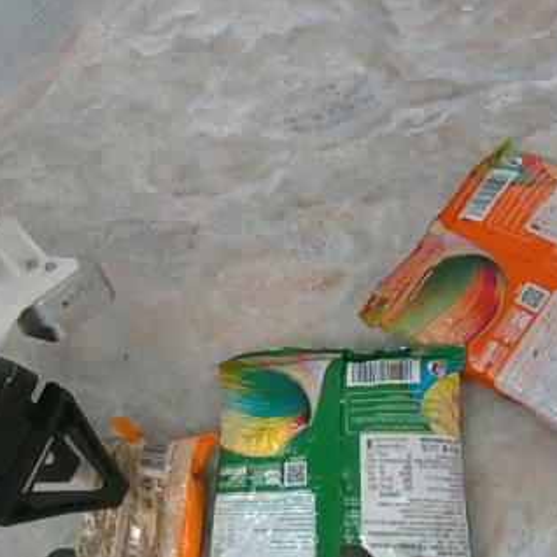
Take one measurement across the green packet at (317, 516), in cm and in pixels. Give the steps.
Actual size ≈ 12.2 cm
Edges: (215, 519), (465, 513)
Size in the image = √((465 − 215)² + (519 − 513)²) = 250 px
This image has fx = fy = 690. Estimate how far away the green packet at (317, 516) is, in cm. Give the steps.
Depth = focal length × actual size ÷ size in the image = 690 × 12.2 ÷ 250 = 33.7 cm
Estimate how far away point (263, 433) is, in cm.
35.9
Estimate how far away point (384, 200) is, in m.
0.421
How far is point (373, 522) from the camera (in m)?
0.318
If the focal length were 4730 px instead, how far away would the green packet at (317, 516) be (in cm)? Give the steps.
Depth = focal length × actual size ÷ size in the image = 4730 × 12.2 ÷ 250 = 230.8 cm
